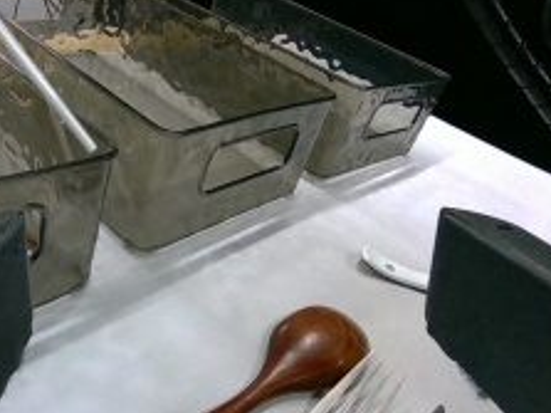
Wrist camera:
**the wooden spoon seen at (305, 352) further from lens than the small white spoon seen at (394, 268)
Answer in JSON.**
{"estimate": false}

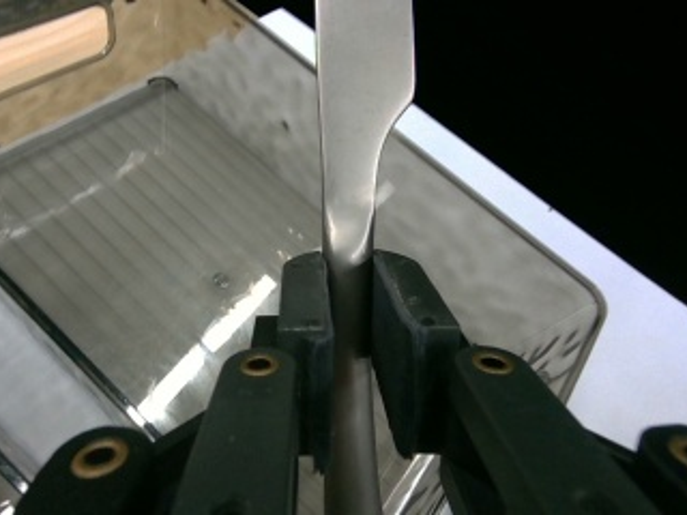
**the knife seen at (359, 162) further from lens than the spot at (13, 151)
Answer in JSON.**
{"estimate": false}

